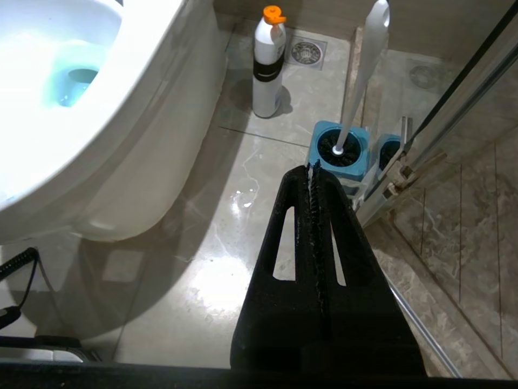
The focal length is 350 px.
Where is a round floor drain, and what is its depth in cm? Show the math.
Pixel: (305, 50)
Edges: (291, 53), (321, 53)
Apparent size = 321 - 291 = 30 px
Actual size ~ 8.1 cm
Depth = focal length * actual size / apparent size = 350 * 8.1 / 30 = 94.5 cm
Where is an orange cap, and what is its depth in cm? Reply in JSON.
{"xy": [273, 17], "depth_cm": 59.6}
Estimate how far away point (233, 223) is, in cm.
73.3
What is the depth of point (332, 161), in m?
0.617
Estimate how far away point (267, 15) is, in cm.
59.5
